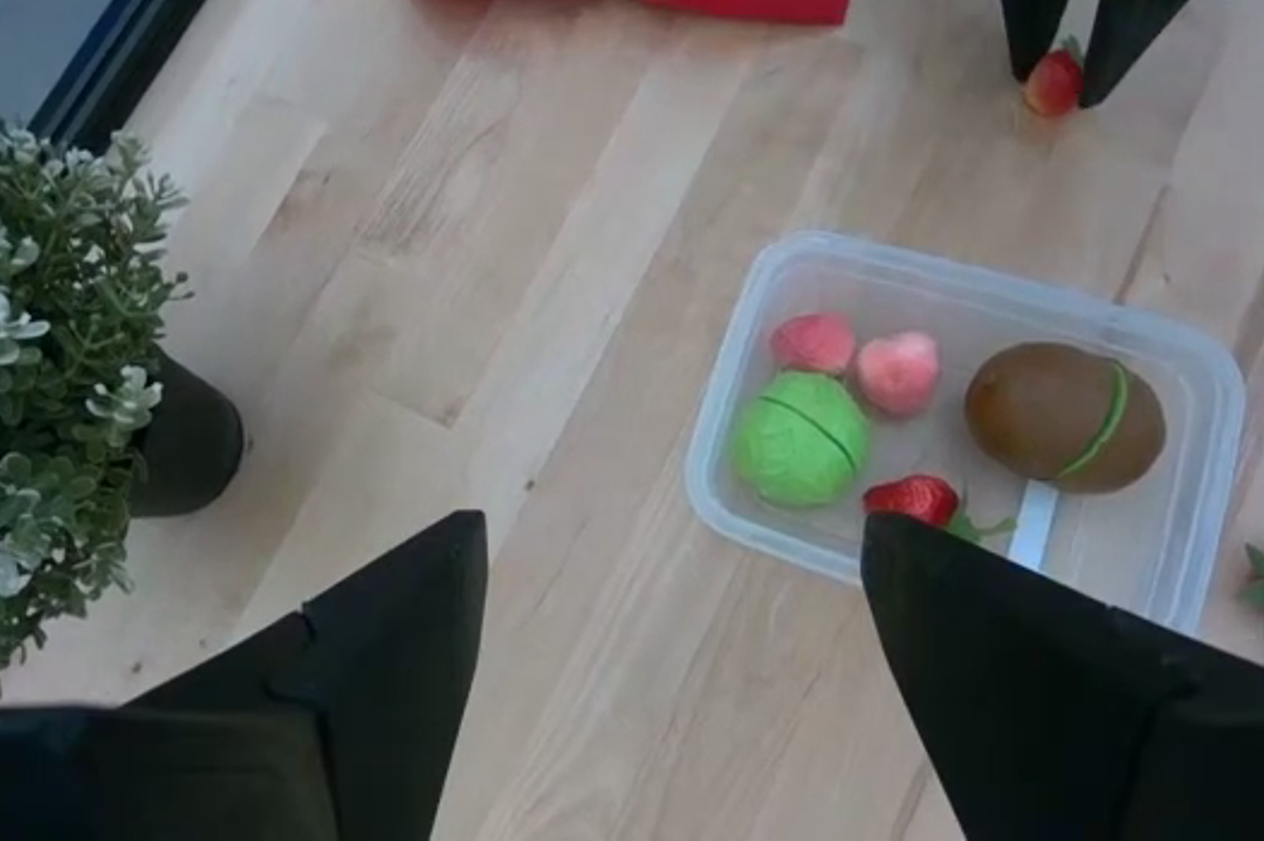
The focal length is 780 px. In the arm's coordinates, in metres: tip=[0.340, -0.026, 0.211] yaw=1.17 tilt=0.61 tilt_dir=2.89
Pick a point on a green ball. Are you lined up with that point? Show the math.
Green ball: pixel (796, 440)
Going straight down, the gripper lands at: (693, 597)
Gap right in the image ~ 0.041 m
Gap up in the image ~ 0.055 m
Image right, in the arm's axes = (cos(yaw), sin(yaw)) = (cos(1.17), sin(1.17)) = (0.390, 0.921)
Image up, in the arm's axes = (-sin(yaw), cos(yaw)) = (-0.921, 0.390)
Move = gap right * image right + gap up * image up = 0.041 * (0.390, 0.921) + 0.055 * (-0.921, 0.390) = (-0.035, 0.059) m
New position = tip + move = (0.340, -0.026) + (-0.035, 0.059) = (0.305, 0.033) m
Length of the move = sqrt((-0.035)**2 + 0.059**2) = 0.069 m
Lined up (within 0.02 m)? 0.069 >= 0.02, so no
